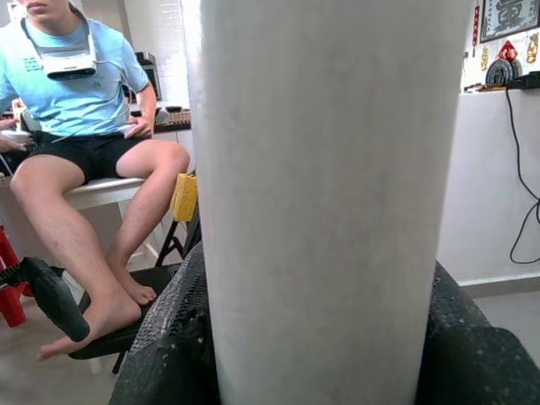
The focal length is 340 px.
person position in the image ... (x=85, y=126)
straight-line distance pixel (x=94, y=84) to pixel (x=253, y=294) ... 53 in
